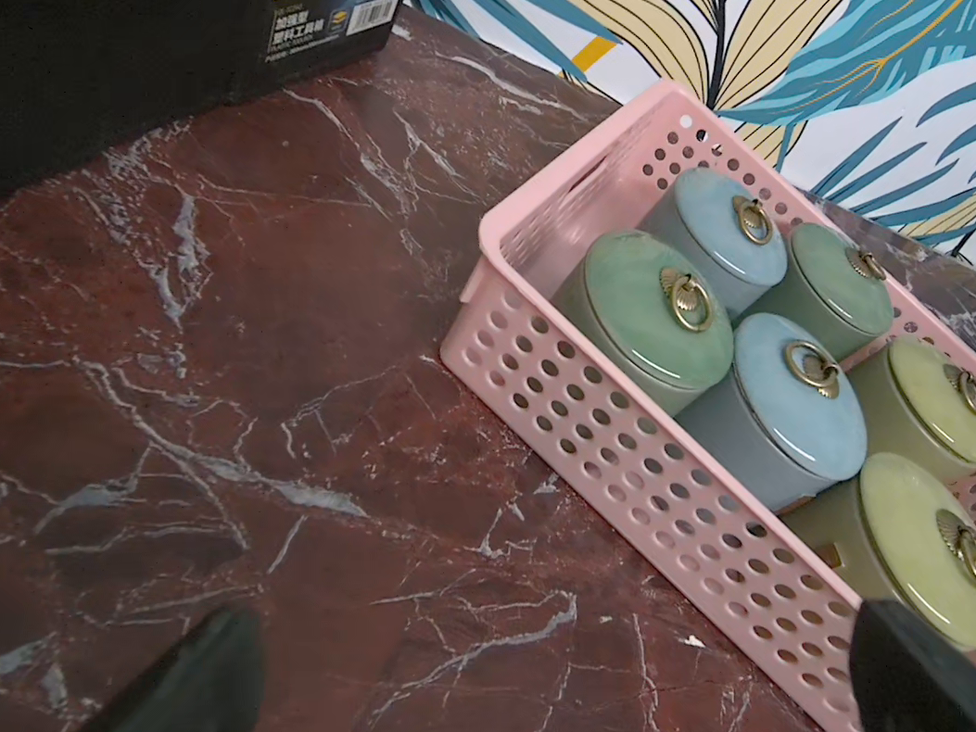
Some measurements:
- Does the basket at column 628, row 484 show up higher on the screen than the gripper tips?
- Yes
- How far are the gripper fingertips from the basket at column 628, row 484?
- Approximately 7.5 inches
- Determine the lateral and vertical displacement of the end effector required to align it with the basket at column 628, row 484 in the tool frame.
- Right by 1.3 inches, down by 4.6 inches
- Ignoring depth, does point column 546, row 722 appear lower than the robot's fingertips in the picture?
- Yes
